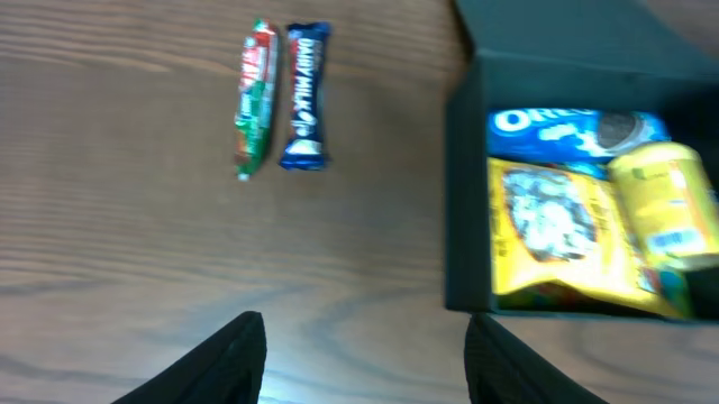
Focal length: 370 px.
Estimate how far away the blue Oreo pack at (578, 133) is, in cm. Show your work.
Actual span ≈ 4.2 cm
Edge pixels: (578, 109), (578, 161)
Apparent span = 161 - 109 = 52 px
Depth = focal length * actual span / apparent span = 370 * 4.2 / 52 = 29.9 cm
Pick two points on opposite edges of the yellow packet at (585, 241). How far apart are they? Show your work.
Actual span ≈ 9.0 cm
Edge pixels: (580, 293), (592, 178)
Apparent span = sqrt((592 - 580)^2 + (293 - 178)^2) = 116 px
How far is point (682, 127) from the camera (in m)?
0.304
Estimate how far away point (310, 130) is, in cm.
28.8
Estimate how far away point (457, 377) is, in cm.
28.3
